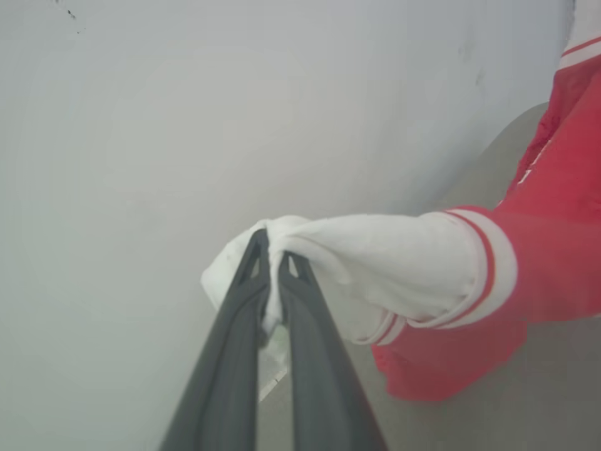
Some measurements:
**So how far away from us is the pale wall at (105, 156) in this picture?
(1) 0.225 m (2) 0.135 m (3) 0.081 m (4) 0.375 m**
4

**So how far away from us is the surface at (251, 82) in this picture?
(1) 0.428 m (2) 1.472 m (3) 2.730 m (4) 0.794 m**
1

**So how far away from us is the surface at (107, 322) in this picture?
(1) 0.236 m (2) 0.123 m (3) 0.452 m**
3

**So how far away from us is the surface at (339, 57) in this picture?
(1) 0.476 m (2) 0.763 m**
1

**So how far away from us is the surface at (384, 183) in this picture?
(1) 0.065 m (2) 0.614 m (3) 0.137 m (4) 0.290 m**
2

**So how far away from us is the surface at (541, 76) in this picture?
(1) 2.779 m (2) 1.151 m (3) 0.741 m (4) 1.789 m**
3

